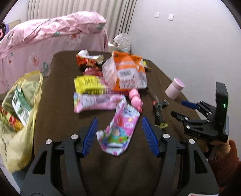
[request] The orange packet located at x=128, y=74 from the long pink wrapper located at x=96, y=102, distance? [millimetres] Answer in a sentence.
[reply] The 3D distance between the orange packet located at x=128, y=74 and the long pink wrapper located at x=96, y=102 comes to 118 millimeters.
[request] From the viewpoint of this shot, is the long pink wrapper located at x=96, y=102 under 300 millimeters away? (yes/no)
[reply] Yes.
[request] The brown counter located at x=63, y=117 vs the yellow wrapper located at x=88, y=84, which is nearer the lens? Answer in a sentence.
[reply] Of the brown counter located at x=63, y=117 and the yellow wrapper located at x=88, y=84, the one in front from the camera's view is the brown counter.
